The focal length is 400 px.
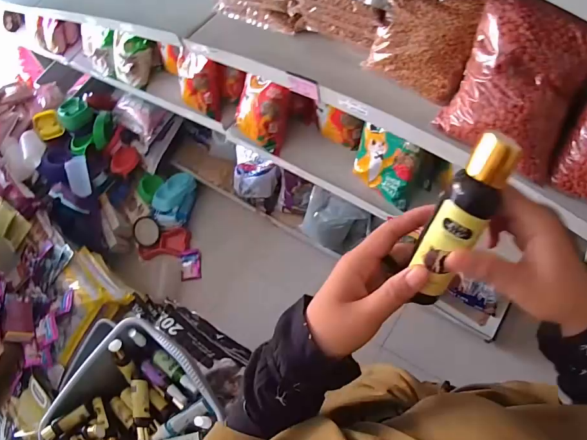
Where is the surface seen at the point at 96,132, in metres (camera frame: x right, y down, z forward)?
(-0.752, -0.338, 1.346)

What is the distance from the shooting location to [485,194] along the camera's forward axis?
23.4 centimetres

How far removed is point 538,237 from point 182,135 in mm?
1478

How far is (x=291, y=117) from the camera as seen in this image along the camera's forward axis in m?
0.914

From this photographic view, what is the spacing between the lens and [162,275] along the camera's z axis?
1.437m

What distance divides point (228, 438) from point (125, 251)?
1315 millimetres

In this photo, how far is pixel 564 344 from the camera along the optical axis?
0.258 metres

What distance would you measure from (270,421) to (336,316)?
107 mm

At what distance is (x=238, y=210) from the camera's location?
1.443 meters

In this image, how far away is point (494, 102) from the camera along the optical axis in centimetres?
42.4

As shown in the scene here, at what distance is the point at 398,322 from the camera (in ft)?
4.092

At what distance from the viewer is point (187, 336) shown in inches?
32.77

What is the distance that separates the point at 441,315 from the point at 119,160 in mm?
1312

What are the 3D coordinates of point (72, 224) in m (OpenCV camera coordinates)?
(-0.829, -0.010, 1.321)

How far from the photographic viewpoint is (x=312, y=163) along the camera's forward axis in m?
0.883

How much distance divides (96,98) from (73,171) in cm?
31.6

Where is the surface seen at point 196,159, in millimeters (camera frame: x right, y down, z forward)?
(-382, -237, 1520)
